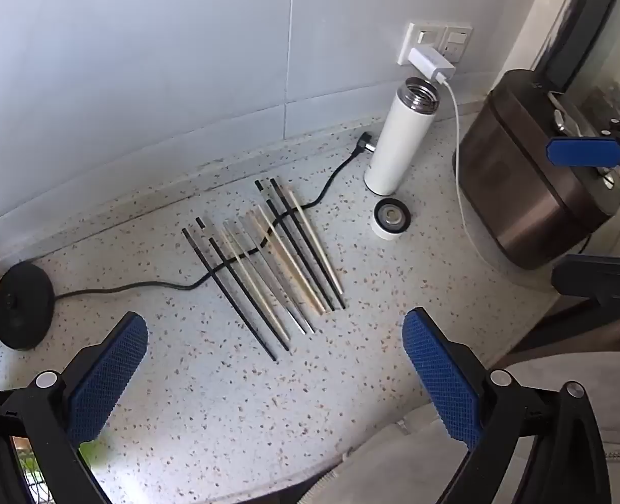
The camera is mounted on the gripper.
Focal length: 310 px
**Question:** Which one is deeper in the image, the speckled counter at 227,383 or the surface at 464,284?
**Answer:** The surface at 464,284.

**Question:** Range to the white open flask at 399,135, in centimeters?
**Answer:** About 40.6 centimeters.

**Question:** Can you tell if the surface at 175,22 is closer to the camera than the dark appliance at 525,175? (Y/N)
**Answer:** Y.

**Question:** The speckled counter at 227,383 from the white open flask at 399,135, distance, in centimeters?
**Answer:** About 41.5 centimeters.

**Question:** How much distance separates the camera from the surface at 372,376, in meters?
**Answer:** About 0.415 meters.

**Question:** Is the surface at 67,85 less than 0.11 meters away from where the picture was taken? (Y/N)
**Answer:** N.

